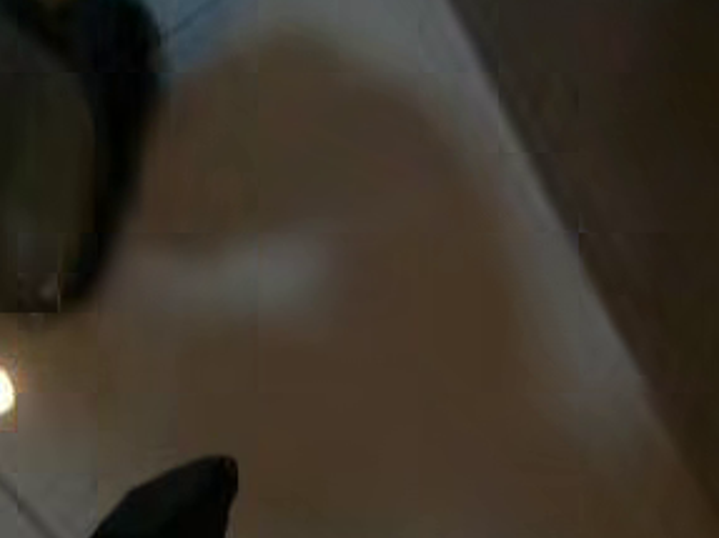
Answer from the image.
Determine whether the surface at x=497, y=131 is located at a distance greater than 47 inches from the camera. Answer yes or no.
no
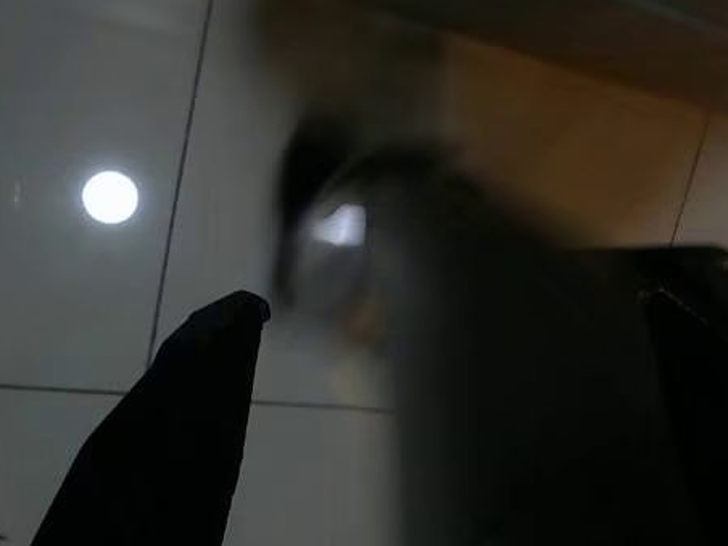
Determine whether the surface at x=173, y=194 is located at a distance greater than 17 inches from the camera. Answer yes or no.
yes
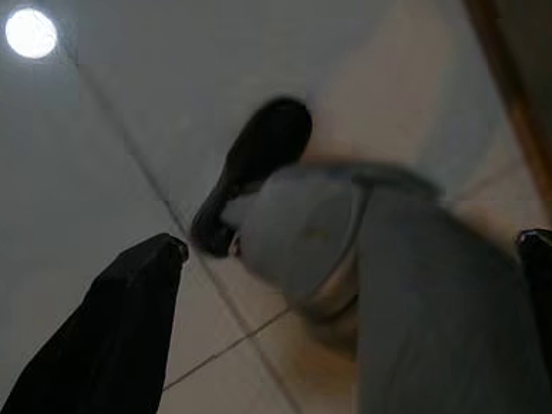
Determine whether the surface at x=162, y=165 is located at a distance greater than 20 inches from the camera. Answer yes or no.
yes
